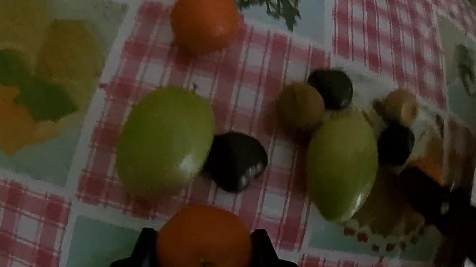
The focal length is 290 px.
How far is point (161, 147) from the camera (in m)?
0.116
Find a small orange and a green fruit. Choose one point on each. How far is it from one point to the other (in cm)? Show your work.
Small orange: at (204, 250), depth ≈ 9.9 cm
Green fruit: at (165, 141), depth ≈ 11.7 cm
Offset across the image ≈ 4.2 cm
Depth offset = 11.7 - 9.9 = 1.8 cm
Total distance = √(offset across the image² + depth offset²) = √(4.2² + 1.8²) = 4.6 cm
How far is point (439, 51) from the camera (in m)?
0.186
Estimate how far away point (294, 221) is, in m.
0.152
